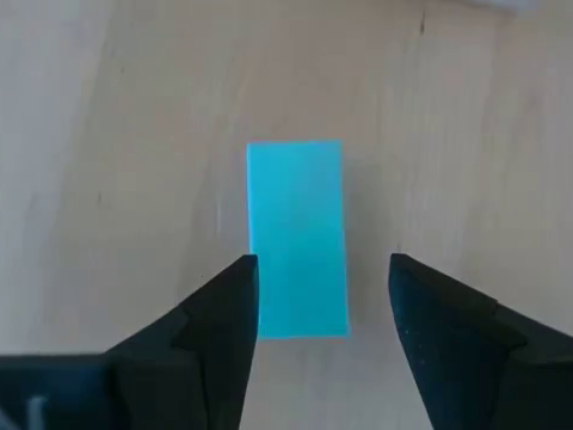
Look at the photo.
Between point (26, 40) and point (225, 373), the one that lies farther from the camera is point (26, 40).
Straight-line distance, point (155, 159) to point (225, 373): 9cm.
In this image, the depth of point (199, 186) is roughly 13cm.
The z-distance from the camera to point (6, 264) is 13cm.
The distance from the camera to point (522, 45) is 14cm.
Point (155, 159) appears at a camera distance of 14cm.
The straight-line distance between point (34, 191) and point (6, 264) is 3cm.
